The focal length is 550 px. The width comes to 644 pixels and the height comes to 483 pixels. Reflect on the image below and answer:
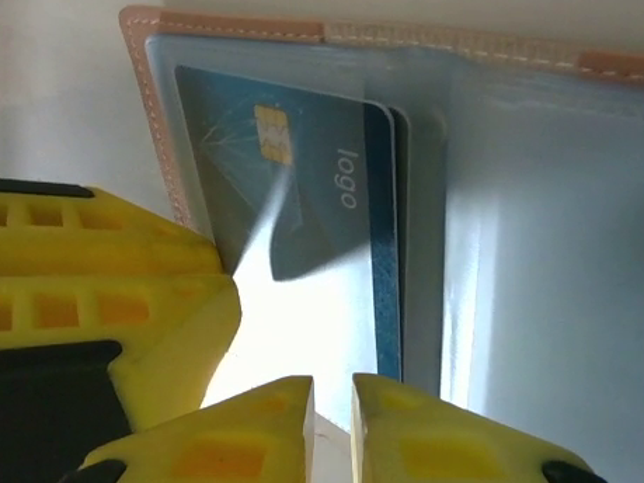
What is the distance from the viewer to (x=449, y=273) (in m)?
0.10

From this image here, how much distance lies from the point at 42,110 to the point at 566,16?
180 mm

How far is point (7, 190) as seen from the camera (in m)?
0.13

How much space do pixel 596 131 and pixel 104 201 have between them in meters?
0.12

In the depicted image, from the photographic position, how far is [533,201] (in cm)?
8.6

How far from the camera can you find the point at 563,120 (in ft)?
0.25

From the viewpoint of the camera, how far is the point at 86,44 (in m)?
0.15

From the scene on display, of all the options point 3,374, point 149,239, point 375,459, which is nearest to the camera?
point 375,459

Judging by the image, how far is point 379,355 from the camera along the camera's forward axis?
12.1cm

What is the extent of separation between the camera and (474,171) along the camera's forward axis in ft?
0.29

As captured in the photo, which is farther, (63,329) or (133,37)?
(133,37)

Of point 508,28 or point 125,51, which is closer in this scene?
point 508,28

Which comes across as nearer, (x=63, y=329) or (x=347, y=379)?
(x=63, y=329)

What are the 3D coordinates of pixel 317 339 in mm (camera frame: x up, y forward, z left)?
(-23, 135, 1)

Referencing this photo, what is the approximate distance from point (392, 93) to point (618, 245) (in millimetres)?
41

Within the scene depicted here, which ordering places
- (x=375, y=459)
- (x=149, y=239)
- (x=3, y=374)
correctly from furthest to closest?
(x=149, y=239), (x=3, y=374), (x=375, y=459)

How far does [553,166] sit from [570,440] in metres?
0.06

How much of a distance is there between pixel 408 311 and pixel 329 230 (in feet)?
0.07

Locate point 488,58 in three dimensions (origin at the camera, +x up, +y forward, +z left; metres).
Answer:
(0.027, 0.080, -0.025)

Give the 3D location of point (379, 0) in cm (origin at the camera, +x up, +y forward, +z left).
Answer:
(3.9, 8.7, -0.9)

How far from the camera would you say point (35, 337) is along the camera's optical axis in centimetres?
9.8

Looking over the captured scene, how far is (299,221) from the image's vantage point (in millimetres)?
115

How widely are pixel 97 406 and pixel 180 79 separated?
68 millimetres
